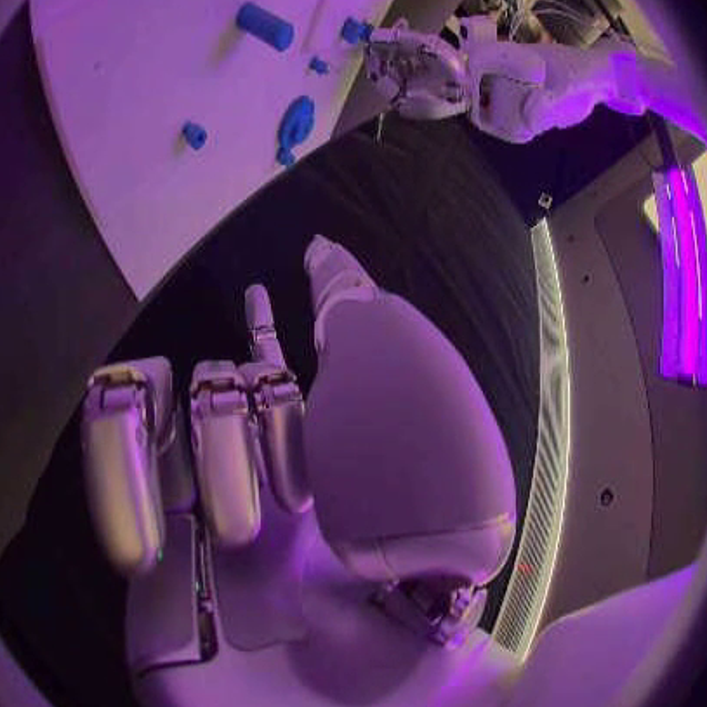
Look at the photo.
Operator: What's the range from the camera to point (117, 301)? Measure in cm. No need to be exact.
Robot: About 14cm
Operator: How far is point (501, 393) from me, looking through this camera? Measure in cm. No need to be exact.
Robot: About 112cm
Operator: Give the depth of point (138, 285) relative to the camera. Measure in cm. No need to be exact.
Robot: About 16cm
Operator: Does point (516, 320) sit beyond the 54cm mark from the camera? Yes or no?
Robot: Yes
